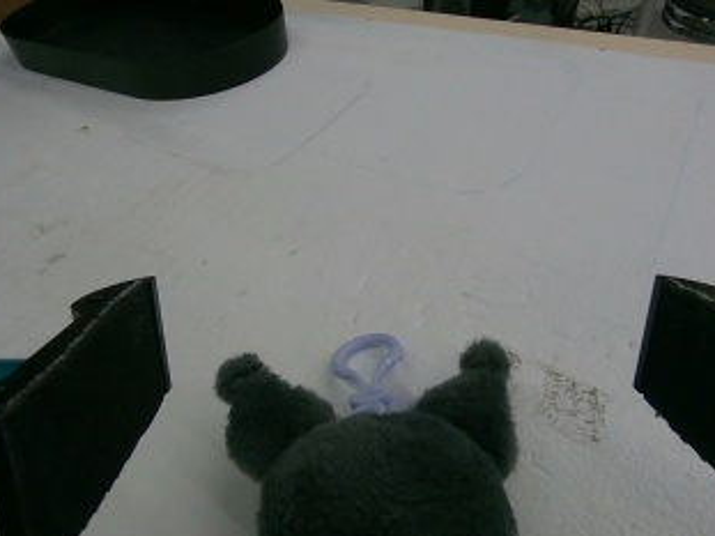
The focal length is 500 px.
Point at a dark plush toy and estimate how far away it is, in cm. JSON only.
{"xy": [378, 472], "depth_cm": 11.4}
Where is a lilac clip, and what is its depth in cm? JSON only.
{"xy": [366, 371], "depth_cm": 19.3}
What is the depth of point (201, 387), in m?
0.20
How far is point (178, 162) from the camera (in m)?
0.31
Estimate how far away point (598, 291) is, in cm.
20.8
